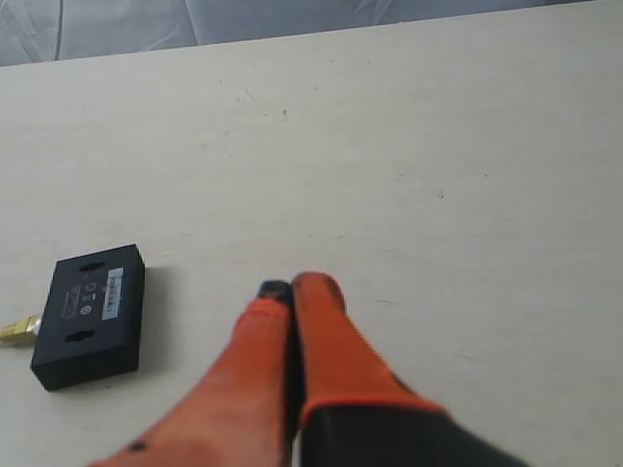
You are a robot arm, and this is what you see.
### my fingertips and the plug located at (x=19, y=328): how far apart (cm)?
28.9 cm.

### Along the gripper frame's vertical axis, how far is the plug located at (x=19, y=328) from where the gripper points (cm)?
Down: 13.8 cm.

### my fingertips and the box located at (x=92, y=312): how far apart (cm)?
24.7 cm.

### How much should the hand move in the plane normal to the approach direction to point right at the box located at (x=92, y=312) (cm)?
Left: 11.6 cm; down: 12.0 cm.

